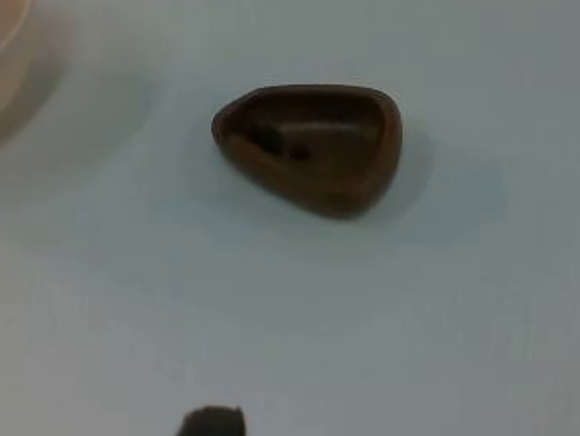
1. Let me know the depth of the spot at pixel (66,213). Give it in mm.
502
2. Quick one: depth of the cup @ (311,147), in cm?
51.6
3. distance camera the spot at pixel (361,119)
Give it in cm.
51.9
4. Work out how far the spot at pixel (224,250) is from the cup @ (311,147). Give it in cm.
7.3
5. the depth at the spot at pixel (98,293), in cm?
47.0
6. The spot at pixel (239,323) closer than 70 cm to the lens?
Yes.
